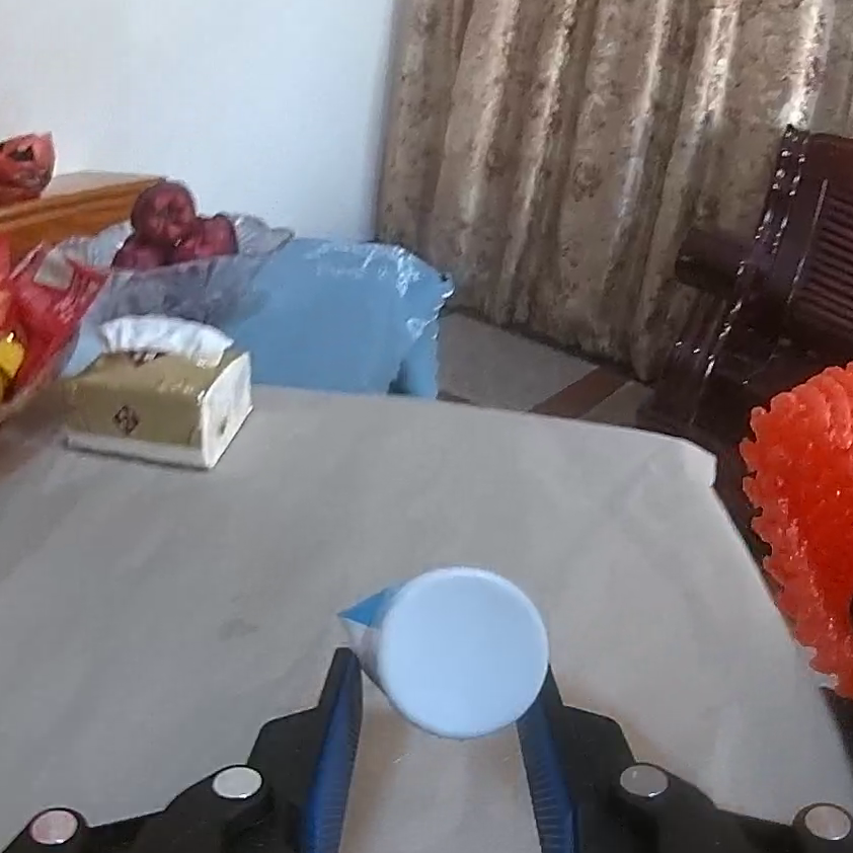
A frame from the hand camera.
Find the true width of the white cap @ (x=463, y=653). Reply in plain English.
The white cap @ (x=463, y=653) measures 0.025 meters across.
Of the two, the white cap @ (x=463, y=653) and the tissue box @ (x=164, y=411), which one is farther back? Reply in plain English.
Of the pair the white cap @ (x=463, y=653) and the tissue box @ (x=164, y=411), the one farther out is the tissue box.
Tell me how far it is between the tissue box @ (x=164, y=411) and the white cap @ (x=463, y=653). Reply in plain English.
The tissue box @ (x=164, y=411) and the white cap @ (x=463, y=653) sit about 0.342 meters from each other.
